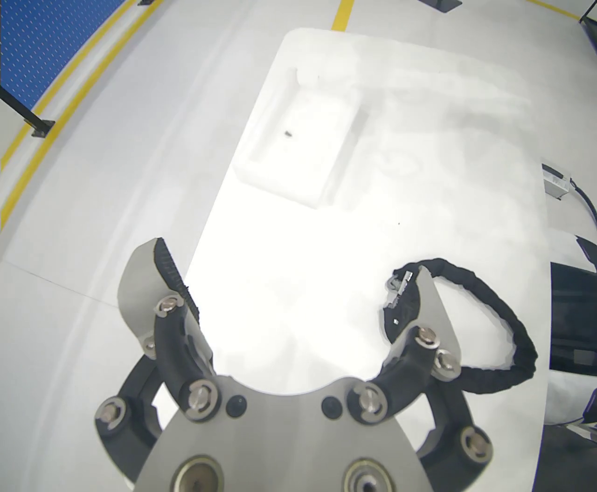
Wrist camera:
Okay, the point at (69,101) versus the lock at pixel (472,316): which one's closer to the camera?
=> The lock at pixel (472,316).
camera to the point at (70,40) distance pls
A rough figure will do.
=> 133 centimeters.
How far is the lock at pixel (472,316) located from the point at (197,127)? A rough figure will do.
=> 145 centimeters.
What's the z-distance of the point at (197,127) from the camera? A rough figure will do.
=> 125 centimeters.
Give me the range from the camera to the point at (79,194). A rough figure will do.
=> 116 centimeters.
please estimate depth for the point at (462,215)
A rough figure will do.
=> 38 centimeters.
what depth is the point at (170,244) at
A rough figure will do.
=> 104 centimeters.
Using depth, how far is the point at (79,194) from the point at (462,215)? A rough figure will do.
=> 166 centimeters.
